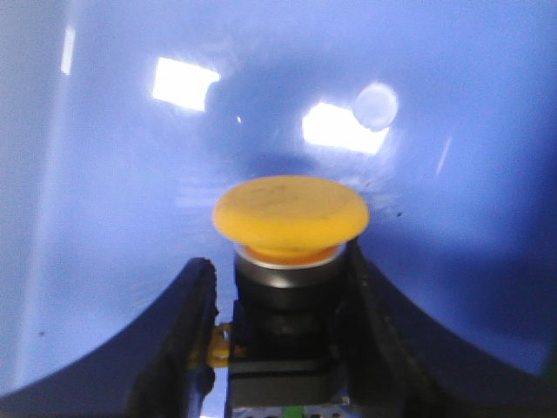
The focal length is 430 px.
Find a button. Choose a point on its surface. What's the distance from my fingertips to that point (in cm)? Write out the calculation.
Where the fingertips would meet: at (277, 313), depth ≈ 11.6 cm
Button: at (290, 218), depth ≈ 10.2 cm
Forward = object depth − fingertip depth = 10.2 − 11.6 = -1.4 cm
Right of the fingertips ≈ 0.3 cm
Down from the fingertips ≈ -2.7 cm
Total distance = √(forward² + right² + down²) = √((-1.4)² + 0.3² + (-2.7)²) = 3.1 cm
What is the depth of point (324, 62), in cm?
14.1
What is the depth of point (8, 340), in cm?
15.9
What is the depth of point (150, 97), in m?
0.144
